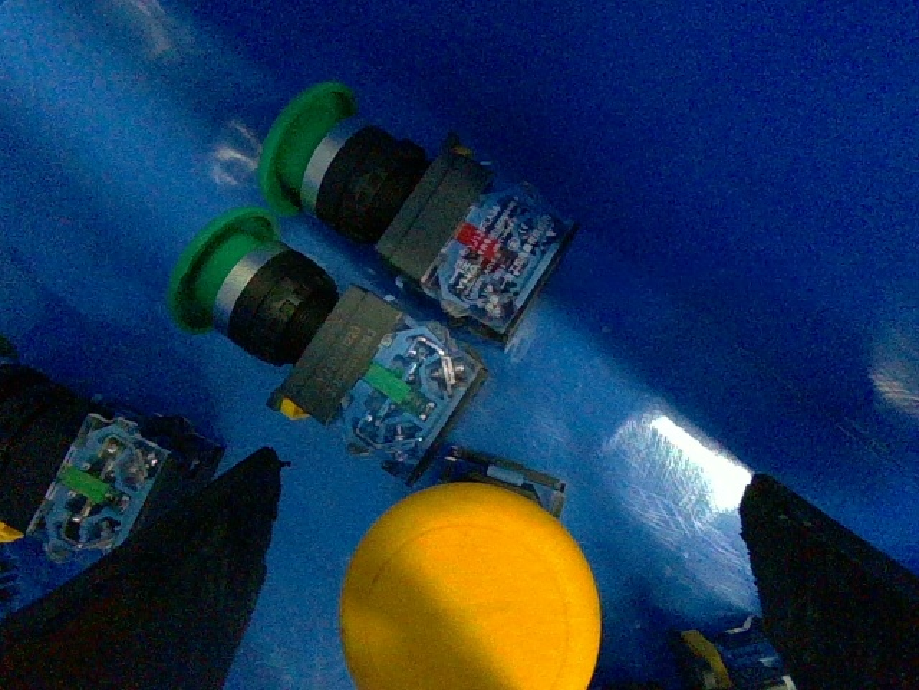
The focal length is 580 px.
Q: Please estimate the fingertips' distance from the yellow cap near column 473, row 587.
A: 26 millimeters.
